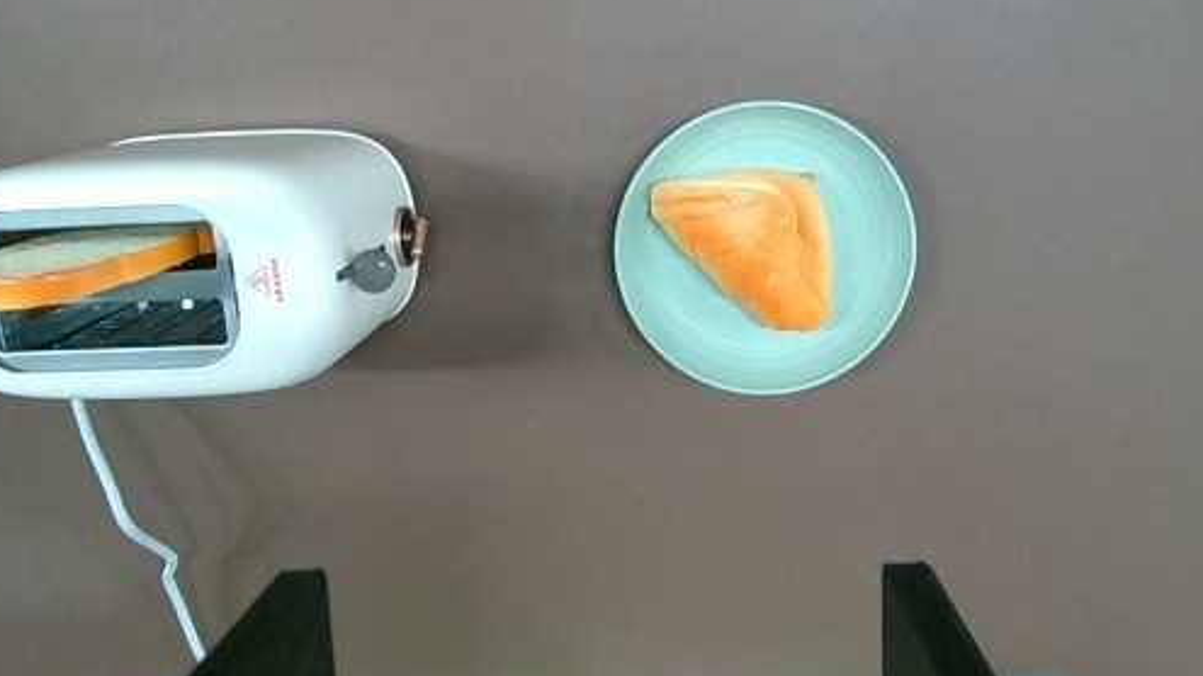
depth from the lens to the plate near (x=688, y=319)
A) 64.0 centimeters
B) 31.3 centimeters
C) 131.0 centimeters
A)

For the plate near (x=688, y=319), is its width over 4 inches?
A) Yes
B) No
A)

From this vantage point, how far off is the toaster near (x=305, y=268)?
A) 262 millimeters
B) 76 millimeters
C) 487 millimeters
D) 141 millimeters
C)

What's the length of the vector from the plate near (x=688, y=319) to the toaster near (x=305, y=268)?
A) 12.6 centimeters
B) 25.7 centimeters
B)

